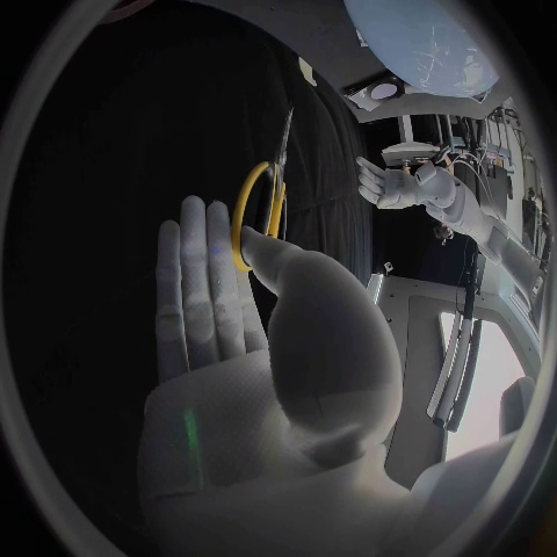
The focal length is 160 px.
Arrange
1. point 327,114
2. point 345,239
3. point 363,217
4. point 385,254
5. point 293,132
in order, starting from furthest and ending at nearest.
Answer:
1. point 385,254
2. point 363,217
3. point 345,239
4. point 327,114
5. point 293,132

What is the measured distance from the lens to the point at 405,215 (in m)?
2.039

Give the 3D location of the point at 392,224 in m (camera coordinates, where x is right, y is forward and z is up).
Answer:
(2.104, 2.249, 0.767)

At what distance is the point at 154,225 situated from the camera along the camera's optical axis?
33.1cm

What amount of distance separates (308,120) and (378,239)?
2.500 meters

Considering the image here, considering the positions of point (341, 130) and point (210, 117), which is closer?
point (210, 117)

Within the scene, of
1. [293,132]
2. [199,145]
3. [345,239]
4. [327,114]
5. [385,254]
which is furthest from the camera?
[385,254]

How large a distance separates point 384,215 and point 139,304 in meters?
3.200

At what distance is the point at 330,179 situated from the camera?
100.7 cm

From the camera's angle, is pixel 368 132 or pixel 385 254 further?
pixel 385 254

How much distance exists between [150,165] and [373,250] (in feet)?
10.692

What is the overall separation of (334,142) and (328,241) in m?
0.678

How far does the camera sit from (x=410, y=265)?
7.229 feet

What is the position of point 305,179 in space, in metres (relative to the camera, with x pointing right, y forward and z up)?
(0.173, 0.787, 0.438)

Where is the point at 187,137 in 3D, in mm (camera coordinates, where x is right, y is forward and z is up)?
(-255, 347, 332)

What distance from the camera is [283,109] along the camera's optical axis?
60.0 cm

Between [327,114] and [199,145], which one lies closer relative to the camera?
[199,145]

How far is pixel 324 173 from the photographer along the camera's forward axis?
0.934m

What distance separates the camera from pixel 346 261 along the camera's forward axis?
144.9 centimetres

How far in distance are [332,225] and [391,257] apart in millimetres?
2201

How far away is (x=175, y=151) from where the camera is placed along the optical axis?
13.14 inches

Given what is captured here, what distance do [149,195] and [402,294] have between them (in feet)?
9.806

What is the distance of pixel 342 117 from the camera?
115.0 centimetres
